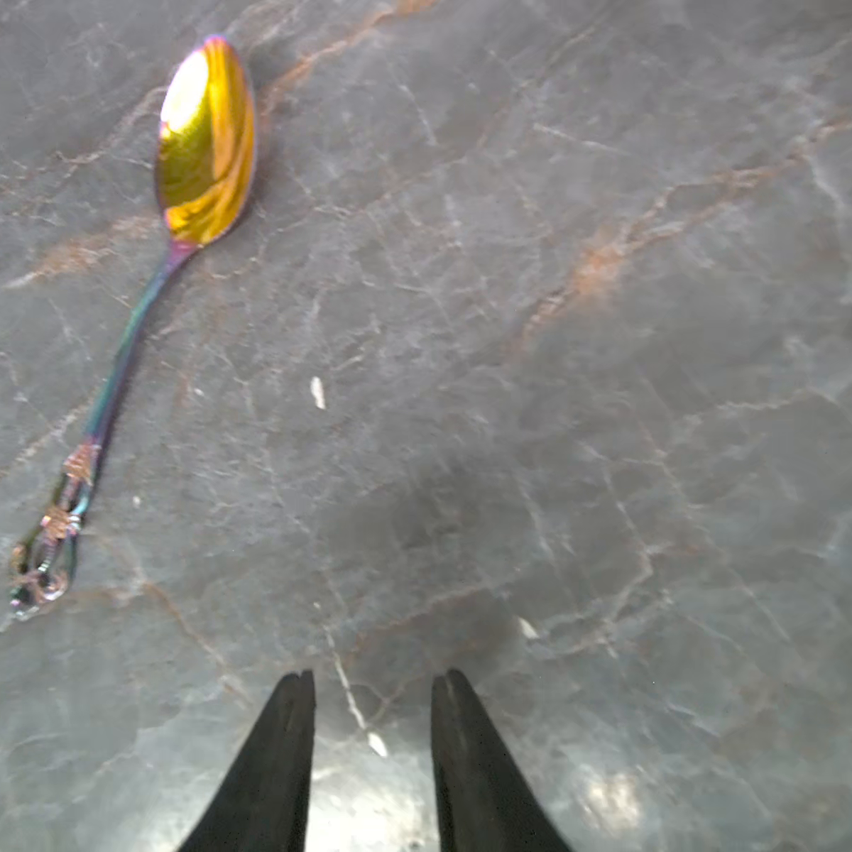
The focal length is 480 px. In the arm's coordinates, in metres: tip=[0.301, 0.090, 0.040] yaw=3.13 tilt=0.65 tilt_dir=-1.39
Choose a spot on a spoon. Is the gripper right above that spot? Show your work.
Spoon: pixel (208, 119)
Spot straight below the gripper: (394, 650)
Error right in the picture ≈ -0.051 m
Error up in the picture ≈ 0.138 m
Picture right, in the arm's axes = (cos(yaw), sin(yaw)) = (cos(3.13), sin(3.13)) = (-1.000, 0.012)
Picture up, in the arm's axes = (-sin(yaw), cos(yaw)) = (-0.012, -1.000)
Move = error right × picture right + error up × picture up = -0.051 × (-1.000, 0.012) + 0.138 × (-0.012, -1.000) = (0.049, -0.139) m
New position = tip + move = (0.301, 0.090) + (0.049, -0.139) = (0.350, -0.049) m
Length of the move = √(0.049² + (-0.139)²) = 0.147 m
Lined up (within 0.02 m)? 0.147 ≥ 0.02, so no
